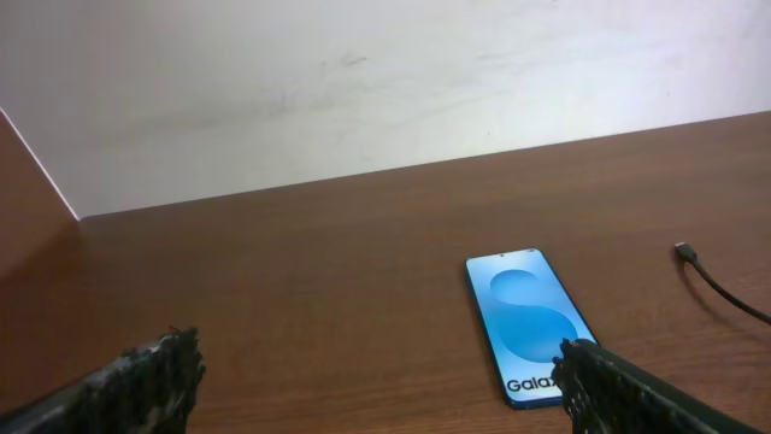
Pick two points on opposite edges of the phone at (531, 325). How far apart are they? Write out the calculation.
Physical size: about 7.5 cm
Edges: (488, 339), (578, 312)
Size in the image = sqrt((578 - 488)^2 + (339 - 312)^2) = 94 px
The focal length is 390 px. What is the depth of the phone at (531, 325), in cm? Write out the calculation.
Distance from the camera = focal length * physical size / size in the image = 390 * 7.5 / 94 = 31.1 cm
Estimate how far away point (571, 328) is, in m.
0.292
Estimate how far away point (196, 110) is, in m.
0.584
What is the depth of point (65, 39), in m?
0.534
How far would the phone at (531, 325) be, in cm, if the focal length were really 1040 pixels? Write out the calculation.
Distance from the camera = focal length * physical size / size in the image = 1040 * 7.5 / 94 = 83.0 cm
